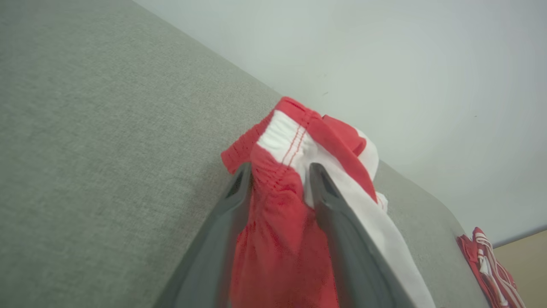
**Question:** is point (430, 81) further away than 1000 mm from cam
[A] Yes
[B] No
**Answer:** [B] No

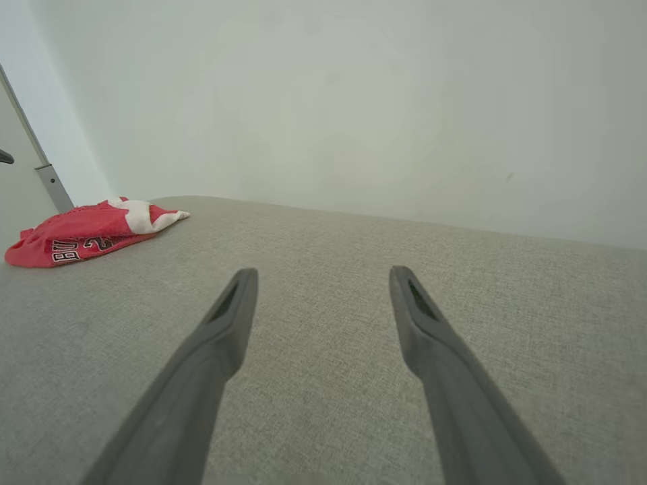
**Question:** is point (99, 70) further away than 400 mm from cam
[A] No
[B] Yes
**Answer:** [B] Yes

